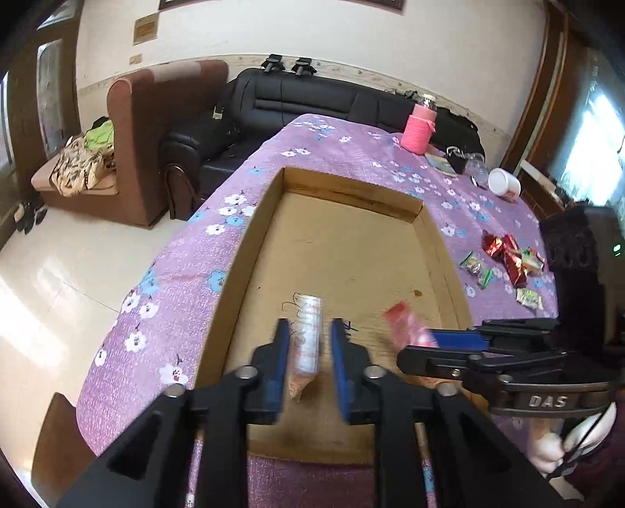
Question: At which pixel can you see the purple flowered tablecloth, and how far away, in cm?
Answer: x=184, y=274, 19.4 centimeters

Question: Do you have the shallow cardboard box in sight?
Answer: Yes

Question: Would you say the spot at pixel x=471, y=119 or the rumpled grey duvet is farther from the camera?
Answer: I don't see any rumpled grey duvet in this image.

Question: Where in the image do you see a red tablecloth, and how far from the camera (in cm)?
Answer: I can't answer that: there isn't a red tablecloth in the photo.

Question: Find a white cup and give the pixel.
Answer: x=504, y=184

